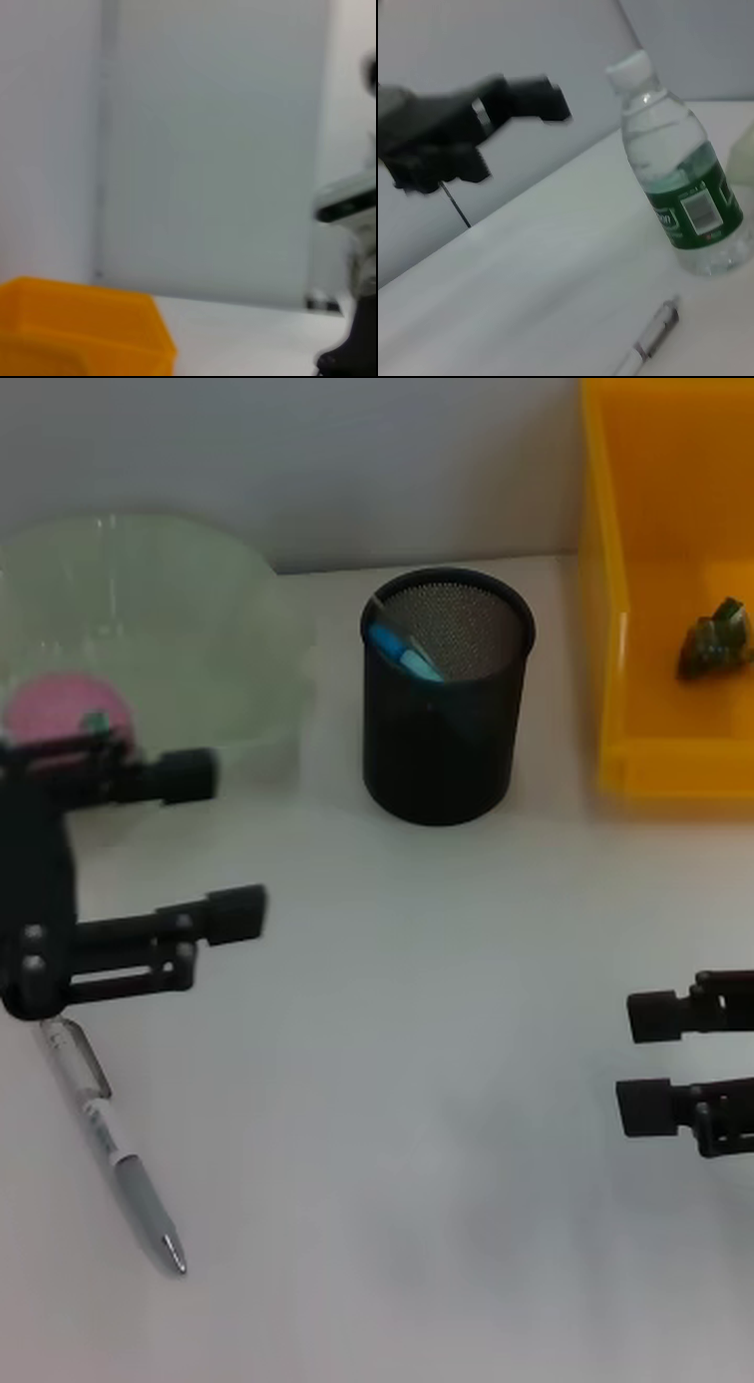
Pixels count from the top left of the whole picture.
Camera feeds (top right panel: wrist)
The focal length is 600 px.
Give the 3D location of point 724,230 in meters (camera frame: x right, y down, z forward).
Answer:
(0.116, 0.031, 0.448)

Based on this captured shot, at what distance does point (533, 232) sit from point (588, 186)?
99 mm

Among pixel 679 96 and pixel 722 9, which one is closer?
pixel 722 9

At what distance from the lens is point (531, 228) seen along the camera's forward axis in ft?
2.44

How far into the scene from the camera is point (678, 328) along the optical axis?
1.420 ft

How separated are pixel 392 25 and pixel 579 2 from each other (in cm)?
26.4

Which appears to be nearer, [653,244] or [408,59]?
[653,244]

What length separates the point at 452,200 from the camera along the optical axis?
863 millimetres

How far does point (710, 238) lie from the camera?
0.45 m

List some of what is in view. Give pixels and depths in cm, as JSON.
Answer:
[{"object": "bottle", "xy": [683, 186], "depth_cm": 43.5}]

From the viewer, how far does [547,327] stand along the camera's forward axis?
1.706 feet

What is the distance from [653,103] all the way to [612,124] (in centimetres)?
49.8

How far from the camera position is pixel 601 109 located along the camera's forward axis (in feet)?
3.00

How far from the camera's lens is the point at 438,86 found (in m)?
0.82

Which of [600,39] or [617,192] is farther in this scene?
[600,39]

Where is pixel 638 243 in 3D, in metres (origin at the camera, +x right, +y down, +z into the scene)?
(0.069, 0.053, 0.573)

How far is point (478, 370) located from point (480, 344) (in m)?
0.04

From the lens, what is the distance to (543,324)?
0.53 meters
